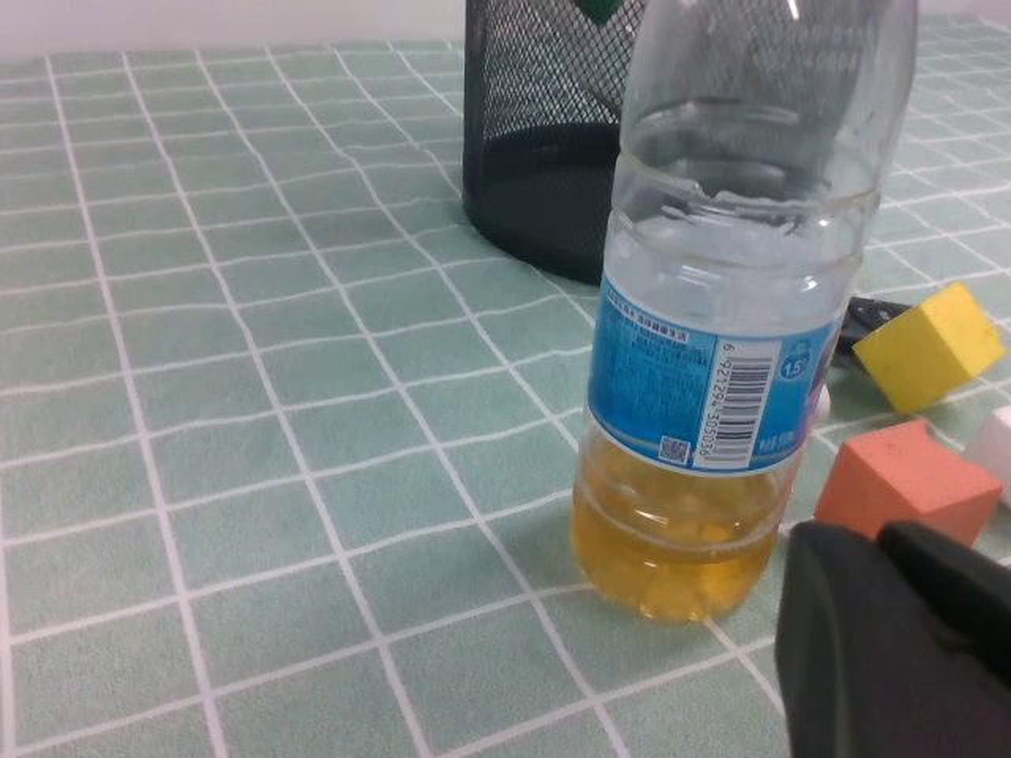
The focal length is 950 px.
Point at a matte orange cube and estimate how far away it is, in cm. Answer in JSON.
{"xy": [893, 474], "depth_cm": 29.6}
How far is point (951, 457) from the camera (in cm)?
30.6
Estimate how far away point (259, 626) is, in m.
0.28
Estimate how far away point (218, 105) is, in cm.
61.3
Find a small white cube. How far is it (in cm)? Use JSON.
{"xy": [988, 450], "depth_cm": 34.7}
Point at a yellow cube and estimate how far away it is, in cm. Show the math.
Position in the image: (942, 343)
Opposite edges: (908, 312), (955, 387)
Size in pixels = sqrt((955 - 908)^2 + (387 - 312)^2) = 89 px
Actual size: about 3.4 cm
Distance = focal length * actual size / size in pixels = 950 * 3.4 / 89 = 36.3 cm
